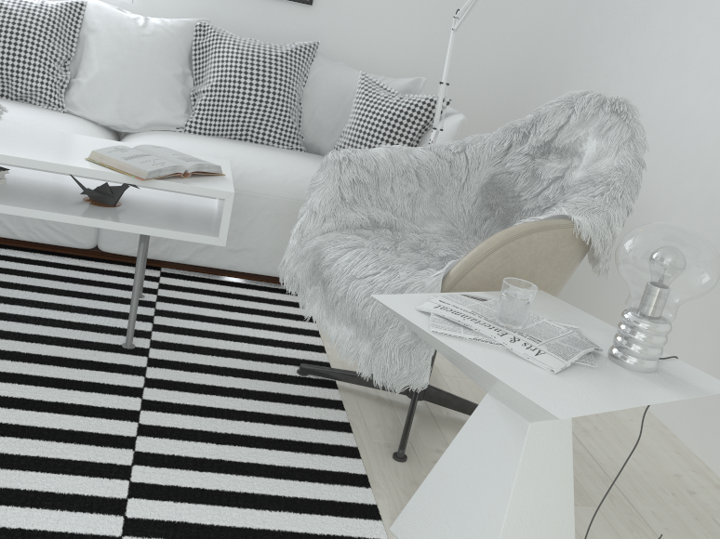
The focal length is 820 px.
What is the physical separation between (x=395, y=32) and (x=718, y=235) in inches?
76.6

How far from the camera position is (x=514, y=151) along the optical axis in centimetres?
248

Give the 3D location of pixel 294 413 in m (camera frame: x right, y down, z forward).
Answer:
(-0.18, 0.39, 2.22)

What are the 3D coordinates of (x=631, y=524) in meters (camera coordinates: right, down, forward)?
(0.67, 0.63, 2.06)

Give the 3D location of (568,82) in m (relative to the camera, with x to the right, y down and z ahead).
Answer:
(0.93, -0.84, 3.77)

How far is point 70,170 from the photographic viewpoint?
2.19 m

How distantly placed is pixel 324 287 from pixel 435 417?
533mm

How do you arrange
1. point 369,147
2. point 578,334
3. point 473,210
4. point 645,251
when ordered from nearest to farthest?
point 645,251 < point 578,334 < point 473,210 < point 369,147

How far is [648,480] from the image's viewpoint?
7.56ft

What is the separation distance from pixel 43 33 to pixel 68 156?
1.21 m

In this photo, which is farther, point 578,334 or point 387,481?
point 387,481

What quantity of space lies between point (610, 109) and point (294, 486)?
1.36 metres

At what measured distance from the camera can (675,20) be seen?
3025 mm

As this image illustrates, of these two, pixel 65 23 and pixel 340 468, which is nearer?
pixel 340 468

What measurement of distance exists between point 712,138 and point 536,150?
2.20 feet

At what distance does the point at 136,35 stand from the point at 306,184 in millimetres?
975

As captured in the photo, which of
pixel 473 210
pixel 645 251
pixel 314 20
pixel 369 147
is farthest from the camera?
pixel 314 20

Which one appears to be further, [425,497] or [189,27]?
[189,27]

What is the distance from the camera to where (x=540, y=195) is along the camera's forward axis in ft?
7.84

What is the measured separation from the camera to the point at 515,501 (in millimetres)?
1598

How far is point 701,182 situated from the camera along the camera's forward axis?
108 inches

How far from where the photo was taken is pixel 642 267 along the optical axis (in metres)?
1.49

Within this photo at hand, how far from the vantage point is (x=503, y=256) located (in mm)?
1906
